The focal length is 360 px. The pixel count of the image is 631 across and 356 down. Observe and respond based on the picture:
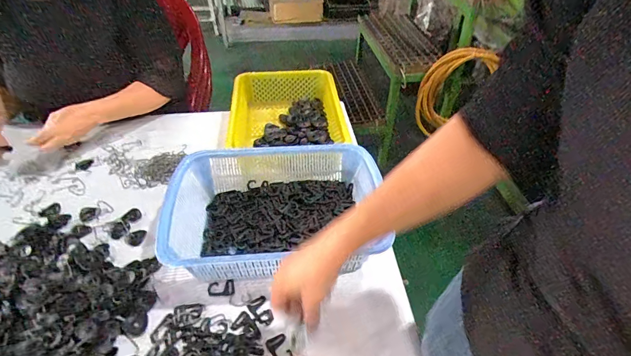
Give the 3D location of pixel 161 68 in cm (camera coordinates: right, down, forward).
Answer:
(-48.8, -34.7, 112.7)

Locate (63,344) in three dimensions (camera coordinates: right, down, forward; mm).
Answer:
(-334, 221, 473)

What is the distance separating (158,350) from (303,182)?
1.241 ft

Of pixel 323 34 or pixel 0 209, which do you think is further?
pixel 323 34

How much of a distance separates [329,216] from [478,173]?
33.0 cm

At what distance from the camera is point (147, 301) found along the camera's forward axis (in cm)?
55.5

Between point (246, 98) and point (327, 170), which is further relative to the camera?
point (246, 98)

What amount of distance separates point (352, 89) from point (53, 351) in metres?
1.393

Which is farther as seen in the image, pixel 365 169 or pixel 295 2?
pixel 295 2

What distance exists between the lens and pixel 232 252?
616 millimetres

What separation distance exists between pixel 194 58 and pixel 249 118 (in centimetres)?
34.4

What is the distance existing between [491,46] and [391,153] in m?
0.575

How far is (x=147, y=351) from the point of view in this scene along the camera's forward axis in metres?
0.501

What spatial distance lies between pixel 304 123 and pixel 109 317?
0.580 meters

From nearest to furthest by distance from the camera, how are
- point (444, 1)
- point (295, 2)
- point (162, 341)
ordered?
point (162, 341) < point (444, 1) < point (295, 2)

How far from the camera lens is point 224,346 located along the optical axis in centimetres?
50.3

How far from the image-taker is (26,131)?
0.847m

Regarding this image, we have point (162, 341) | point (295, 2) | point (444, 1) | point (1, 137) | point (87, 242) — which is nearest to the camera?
point (162, 341)

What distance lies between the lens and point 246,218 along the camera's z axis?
2.175 ft

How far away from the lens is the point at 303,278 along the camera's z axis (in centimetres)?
37.5

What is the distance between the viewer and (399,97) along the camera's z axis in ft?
4.748

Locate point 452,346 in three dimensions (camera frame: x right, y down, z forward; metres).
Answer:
(0.148, 0.183, 0.386)

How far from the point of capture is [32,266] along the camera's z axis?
549 mm
